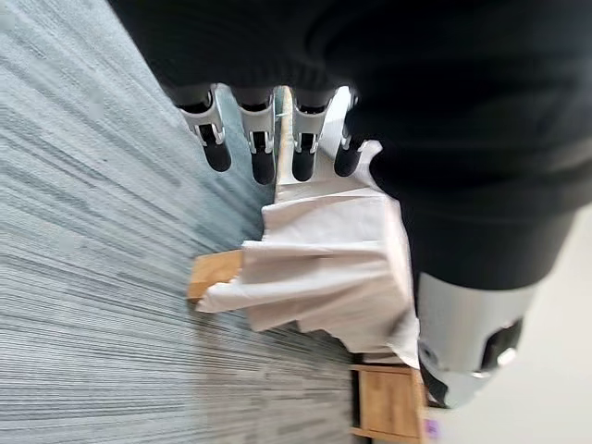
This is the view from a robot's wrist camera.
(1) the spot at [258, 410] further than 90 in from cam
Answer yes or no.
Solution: no
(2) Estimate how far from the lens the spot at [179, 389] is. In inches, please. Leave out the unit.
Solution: 27.2
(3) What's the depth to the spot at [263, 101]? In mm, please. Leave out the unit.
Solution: 128
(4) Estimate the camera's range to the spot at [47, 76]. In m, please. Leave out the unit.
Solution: 0.524
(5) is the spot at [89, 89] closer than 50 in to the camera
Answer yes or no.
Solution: yes
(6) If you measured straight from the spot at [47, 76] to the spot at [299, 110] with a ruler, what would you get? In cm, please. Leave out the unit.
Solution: 64.8
